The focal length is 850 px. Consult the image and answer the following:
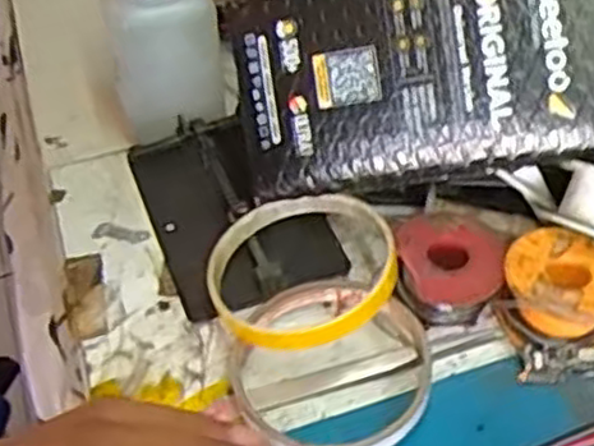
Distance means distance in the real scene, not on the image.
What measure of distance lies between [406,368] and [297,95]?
0.132 meters

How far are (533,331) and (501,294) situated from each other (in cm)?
2.1

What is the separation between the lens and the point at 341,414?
0.356 metres

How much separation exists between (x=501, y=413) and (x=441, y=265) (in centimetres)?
6.8

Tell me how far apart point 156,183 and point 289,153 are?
0.090 metres

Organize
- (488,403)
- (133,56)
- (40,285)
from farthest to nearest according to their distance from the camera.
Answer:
(40,285)
(133,56)
(488,403)

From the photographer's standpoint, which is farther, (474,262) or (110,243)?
(110,243)

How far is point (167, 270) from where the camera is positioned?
1.336 feet

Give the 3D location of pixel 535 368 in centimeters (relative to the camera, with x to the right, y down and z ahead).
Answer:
(10.2, 6.2, 36.1)

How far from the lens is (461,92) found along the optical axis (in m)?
0.373

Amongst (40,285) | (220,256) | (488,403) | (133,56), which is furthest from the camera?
(40,285)

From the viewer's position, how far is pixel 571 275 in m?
0.368

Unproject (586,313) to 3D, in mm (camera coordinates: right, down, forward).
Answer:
(121, 38, 352)

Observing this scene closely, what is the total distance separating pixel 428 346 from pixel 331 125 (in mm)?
108

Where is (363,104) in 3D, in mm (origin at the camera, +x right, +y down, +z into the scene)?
(30, -54, 384)

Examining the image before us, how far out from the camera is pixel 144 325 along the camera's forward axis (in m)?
0.388

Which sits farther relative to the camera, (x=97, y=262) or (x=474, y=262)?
(x=97, y=262)

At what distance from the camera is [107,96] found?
0.471 m

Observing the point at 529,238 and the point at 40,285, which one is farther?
the point at 40,285

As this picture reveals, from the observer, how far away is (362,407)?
0.358 m

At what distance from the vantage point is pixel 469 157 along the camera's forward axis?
38.1cm

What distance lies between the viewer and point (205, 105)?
0.467 meters

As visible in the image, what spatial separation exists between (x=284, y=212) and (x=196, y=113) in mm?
93
